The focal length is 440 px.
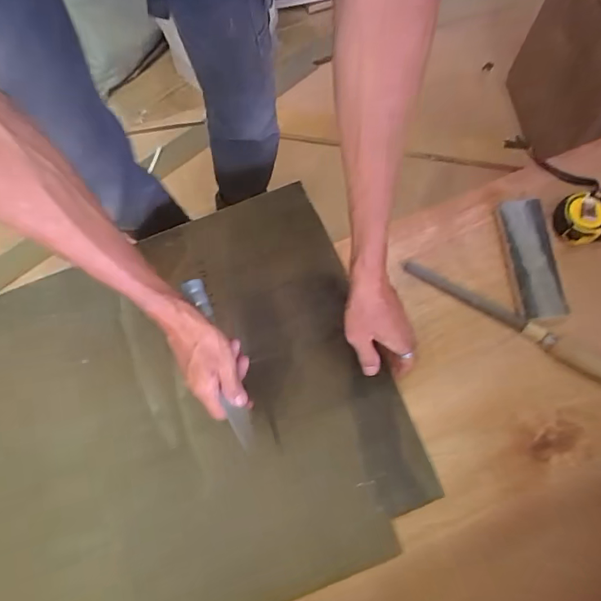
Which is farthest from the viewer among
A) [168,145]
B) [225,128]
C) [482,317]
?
[168,145]

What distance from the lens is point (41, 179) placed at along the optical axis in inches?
13.14

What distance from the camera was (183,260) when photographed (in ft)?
2.238

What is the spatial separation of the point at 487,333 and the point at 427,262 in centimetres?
13.3

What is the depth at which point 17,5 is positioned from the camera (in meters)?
0.435

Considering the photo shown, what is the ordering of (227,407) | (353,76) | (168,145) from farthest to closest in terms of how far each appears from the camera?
(168,145) > (227,407) > (353,76)

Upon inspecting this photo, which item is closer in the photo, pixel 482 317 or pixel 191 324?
pixel 191 324

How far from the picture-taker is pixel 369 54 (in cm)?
32.1

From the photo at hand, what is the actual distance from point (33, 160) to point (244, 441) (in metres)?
0.341

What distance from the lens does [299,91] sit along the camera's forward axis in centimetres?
128.4

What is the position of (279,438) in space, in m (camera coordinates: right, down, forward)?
(-0.026, 0.177, 0.553)

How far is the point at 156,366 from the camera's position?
58.5cm

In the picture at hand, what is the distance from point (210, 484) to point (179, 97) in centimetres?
111.4

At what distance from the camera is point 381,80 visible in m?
0.332

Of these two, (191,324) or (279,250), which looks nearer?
(191,324)

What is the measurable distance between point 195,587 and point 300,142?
1132mm

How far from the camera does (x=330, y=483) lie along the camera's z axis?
531mm

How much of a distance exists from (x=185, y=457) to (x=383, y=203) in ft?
1.318

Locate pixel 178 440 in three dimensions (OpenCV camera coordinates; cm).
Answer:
(-15.9, 18.4, 57.1)

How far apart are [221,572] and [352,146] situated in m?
0.495

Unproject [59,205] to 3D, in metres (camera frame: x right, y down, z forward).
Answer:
(-0.183, -0.072, 0.345)

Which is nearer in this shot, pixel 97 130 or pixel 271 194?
pixel 97 130

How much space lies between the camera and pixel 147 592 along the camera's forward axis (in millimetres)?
519
